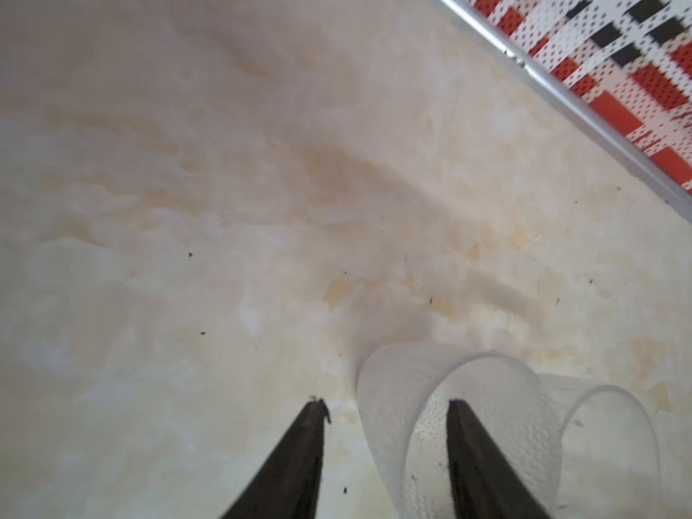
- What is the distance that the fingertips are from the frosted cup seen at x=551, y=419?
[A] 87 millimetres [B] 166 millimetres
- [A]
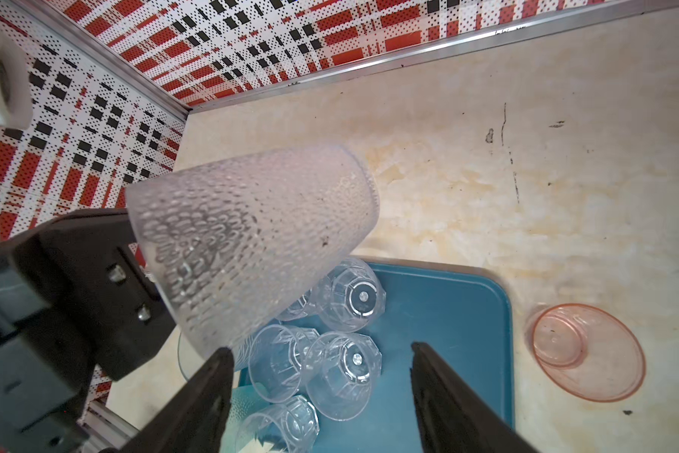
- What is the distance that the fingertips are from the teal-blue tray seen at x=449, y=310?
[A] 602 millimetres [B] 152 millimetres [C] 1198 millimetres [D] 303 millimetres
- [D]
